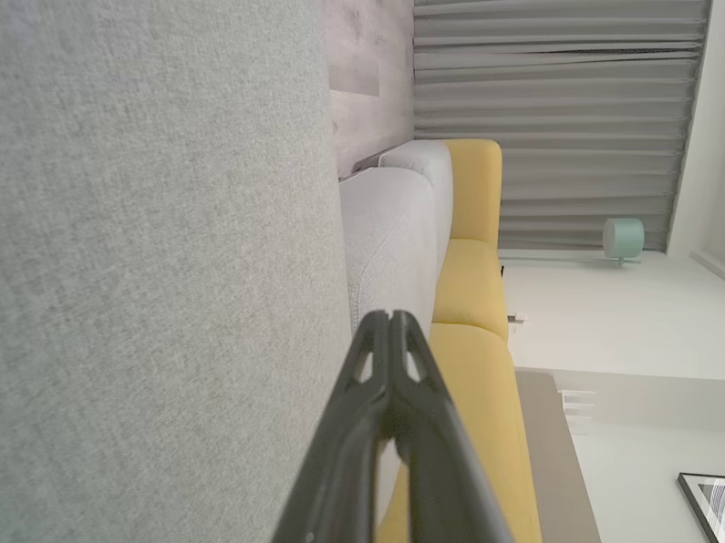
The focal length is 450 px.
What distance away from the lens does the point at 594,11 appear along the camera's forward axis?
121.76 inches

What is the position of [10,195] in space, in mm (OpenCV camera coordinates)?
(-87, -19, 112)

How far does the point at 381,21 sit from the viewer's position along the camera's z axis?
2288mm

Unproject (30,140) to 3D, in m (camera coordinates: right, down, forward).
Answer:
(-0.085, -0.034, 0.117)

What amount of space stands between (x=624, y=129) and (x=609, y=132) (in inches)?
4.12

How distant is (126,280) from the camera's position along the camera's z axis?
14.7 centimetres

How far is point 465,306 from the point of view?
6.161ft

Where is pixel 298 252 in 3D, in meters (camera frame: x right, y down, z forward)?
(-0.040, -0.012, 0.283)

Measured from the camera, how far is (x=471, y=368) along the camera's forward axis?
1.46 m

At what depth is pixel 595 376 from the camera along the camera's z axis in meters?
1.92

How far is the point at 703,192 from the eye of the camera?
322.8 centimetres

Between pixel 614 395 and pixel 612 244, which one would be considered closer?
pixel 614 395

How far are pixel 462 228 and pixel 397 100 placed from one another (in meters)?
0.90

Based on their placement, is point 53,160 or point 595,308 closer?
point 53,160

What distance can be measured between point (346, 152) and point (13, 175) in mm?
1686

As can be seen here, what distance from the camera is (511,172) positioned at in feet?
11.64

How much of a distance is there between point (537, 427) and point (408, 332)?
174.2cm

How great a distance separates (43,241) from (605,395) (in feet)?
7.37

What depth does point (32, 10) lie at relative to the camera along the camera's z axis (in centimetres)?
11.7

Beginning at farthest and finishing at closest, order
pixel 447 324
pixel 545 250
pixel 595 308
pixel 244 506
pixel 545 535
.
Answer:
1. pixel 545 250
2. pixel 595 308
3. pixel 447 324
4. pixel 545 535
5. pixel 244 506

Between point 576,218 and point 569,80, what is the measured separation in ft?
3.45

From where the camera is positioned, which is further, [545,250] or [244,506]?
[545,250]

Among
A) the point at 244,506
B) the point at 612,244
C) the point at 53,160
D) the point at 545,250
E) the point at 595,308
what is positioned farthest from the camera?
the point at 545,250
